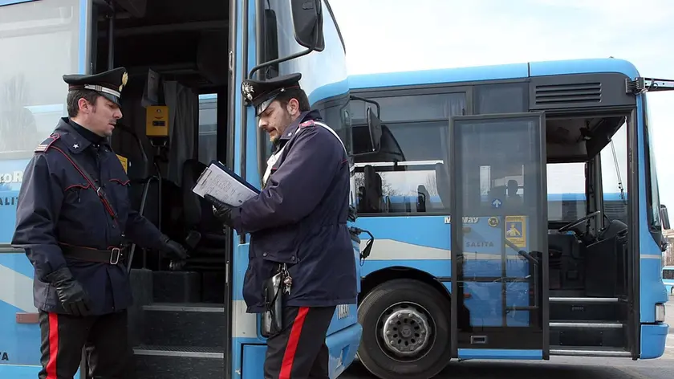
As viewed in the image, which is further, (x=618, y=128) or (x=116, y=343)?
(x=618, y=128)

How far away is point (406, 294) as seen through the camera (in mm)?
5676

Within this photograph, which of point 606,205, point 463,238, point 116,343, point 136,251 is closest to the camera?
point 116,343

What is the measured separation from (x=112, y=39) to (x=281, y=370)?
2.44 meters

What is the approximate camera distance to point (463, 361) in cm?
711

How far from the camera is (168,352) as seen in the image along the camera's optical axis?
307cm

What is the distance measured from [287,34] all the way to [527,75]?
3401 millimetres

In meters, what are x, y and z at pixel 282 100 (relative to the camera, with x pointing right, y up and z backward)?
(-0.24, 0.40, -2.56)

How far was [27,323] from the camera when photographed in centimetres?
299

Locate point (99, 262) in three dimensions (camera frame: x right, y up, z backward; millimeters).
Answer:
(-1104, -337, -2646)

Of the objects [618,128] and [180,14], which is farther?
[618,128]

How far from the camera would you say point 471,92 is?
5762 millimetres

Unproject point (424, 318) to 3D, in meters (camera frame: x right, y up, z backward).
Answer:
(0.87, -1.28, -5.66)

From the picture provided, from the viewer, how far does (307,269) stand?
233 centimetres

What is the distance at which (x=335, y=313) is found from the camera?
3.20 meters

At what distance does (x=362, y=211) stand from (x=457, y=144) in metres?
1.16

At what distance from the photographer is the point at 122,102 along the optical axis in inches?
183

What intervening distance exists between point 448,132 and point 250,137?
3402 millimetres

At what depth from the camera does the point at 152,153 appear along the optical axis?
15.2 ft

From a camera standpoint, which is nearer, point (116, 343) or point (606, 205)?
point (116, 343)

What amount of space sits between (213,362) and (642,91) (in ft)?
15.2

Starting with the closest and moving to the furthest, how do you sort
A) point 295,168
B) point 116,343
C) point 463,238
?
point 295,168, point 116,343, point 463,238

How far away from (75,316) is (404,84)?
422 cm
